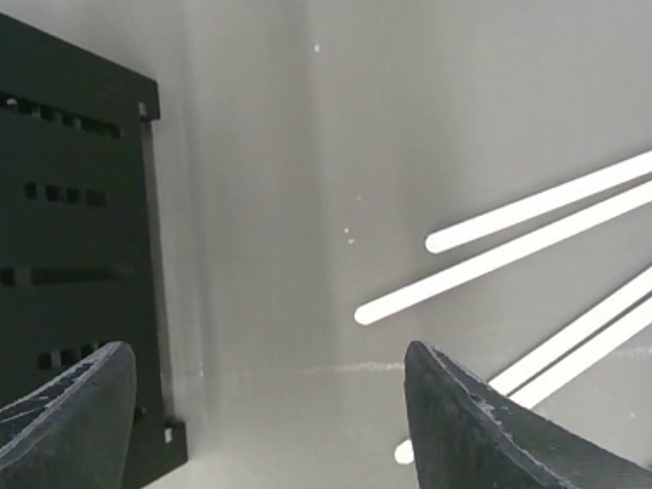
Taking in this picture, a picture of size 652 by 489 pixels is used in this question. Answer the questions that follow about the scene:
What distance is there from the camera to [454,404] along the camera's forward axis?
109 millimetres

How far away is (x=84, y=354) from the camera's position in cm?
26.2

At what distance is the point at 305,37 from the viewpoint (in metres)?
0.313

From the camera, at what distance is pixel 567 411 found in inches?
10.89

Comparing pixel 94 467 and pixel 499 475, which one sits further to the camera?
pixel 94 467

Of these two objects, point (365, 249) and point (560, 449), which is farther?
point (365, 249)

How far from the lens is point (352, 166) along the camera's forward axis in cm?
30.6

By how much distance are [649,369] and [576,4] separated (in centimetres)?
14.6

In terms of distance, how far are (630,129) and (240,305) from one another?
181 millimetres

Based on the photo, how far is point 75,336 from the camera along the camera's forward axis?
0.257 metres

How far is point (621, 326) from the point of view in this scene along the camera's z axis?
27.1 cm

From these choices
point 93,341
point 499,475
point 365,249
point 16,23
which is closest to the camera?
point 499,475

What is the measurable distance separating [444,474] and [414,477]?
191 millimetres

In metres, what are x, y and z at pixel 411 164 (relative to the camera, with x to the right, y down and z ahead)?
(0.036, -0.034, 0.298)

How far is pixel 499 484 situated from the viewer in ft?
0.288

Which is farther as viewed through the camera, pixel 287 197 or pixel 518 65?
pixel 287 197

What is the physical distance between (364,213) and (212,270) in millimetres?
79

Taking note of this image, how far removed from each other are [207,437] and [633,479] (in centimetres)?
27.2

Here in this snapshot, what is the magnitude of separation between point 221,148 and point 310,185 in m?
0.049

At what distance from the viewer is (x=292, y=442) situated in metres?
0.312

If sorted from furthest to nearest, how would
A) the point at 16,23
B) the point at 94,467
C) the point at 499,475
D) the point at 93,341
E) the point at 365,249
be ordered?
the point at 365,249
the point at 93,341
the point at 16,23
the point at 94,467
the point at 499,475

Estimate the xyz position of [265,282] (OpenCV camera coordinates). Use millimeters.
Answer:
(-29, 18, 317)

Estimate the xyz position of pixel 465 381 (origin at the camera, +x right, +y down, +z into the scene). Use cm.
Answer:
(2.3, 2.3, 11.6)
